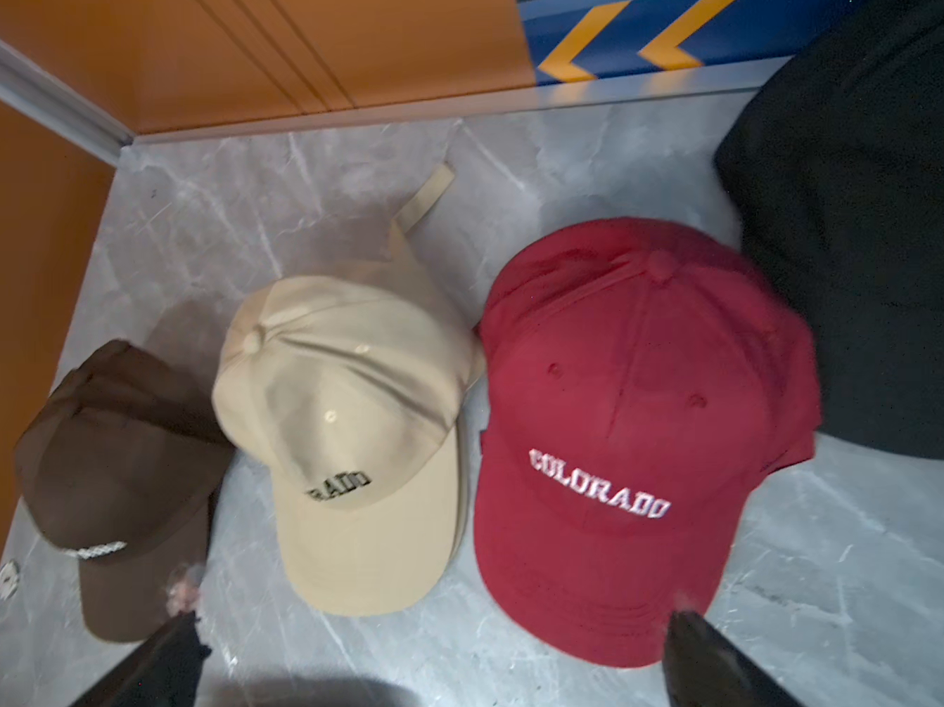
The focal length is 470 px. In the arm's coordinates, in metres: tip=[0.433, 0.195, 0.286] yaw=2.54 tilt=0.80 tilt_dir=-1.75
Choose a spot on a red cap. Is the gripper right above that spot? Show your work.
Red cap: at (634, 426)
Going straight down, the gripper lands at: (575, 547)
Offset right in the picture ≈ 0.041 m
Offset up in the picture ≈ 0.059 m
Picture right, in the arm's axes = (cos(yaw), sin(yaw)) = (cos(2.54), sin(2.54)) = (-0.824, 0.566)
Picture up, in the arm's axes = (-sin(yaw), cos(yaw)) = (-0.566, -0.824)
Move = offset right × picture right + offset up × picture up = 0.041 × (-0.824, 0.566) + 0.059 × (-0.566, -0.824) = (-0.067, -0.025) m
Target = tip + move = (0.433, 0.195) + (-0.067, -0.025) = (0.366, 0.170) m
Length of the move = √((-0.067)² + (-0.025)²) = 0.072 m
Lined up (within 0.02 m)? 0.072 ≥ 0.02, so no
